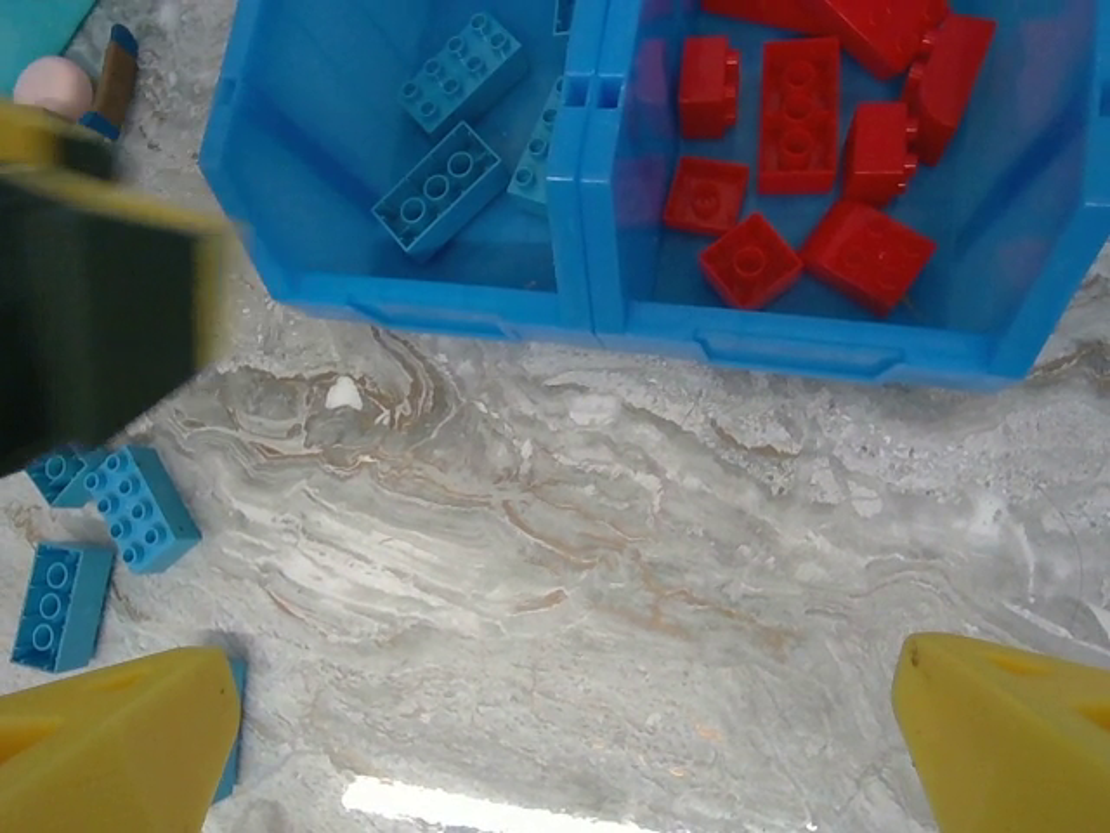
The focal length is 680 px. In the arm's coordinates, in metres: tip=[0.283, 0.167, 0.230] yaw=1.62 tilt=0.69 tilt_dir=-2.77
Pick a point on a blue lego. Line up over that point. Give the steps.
Blue lego: at (71, 573)
Spot straight below the gripper: (690, 591)
Offset right in the image: about -0.319 m
Offset up in the image: about 0.013 m
Image right, in the arm's axes = (cos(yaw), sin(yaw)) = (cos(1.62), sin(1.62)) = (-0.049, 0.999)
Image up, in the arm's axes = (-sin(yaw), cos(yaw)) = (-0.999, -0.049)
Move = offset right * image right + offset up * image up = -0.319 * (-0.049, 0.999) + 0.013 * (-0.999, -0.049) = (0.003, -0.319) m
New position = tip + move = (0.283, 0.167) + (0.003, -0.319) = (0.286, -0.152) m
Length of the move = sqrt(0.003^2 + (-0.319)^2) = 0.319 m
Lined up to begin with (within 0.02 m)? 0.319 >= 0.02, so no
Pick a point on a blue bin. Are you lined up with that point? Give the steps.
Blue bin: at (309, 137)
Spot straight below the gripper: (690, 591)
Offset right in the image: about -0.146 m
Offset up in the image: about 0.198 m
Image right, in the arm's axes = (cos(yaw), sin(yaw)) = (cos(1.62), sin(1.62)) = (-0.049, 0.999)
Image up, in the arm's axes = (-sin(yaw), cos(yaw)) = (-0.999, -0.049)
Move = offset right * image right + offset up * image up = -0.146 * (-0.049, 0.999) + 0.198 * (-0.999, -0.049) = (-0.191, -0.156) m
New position = tip + move = (0.283, 0.167) + (-0.191, -0.156) = (0.092, 0.011) m
Length of the move = sqrt((-0.191)^2 + (-0.156)^2) = 0.247 m
Lined up (within 0.02 m)? 0.247 >= 0.02, so no
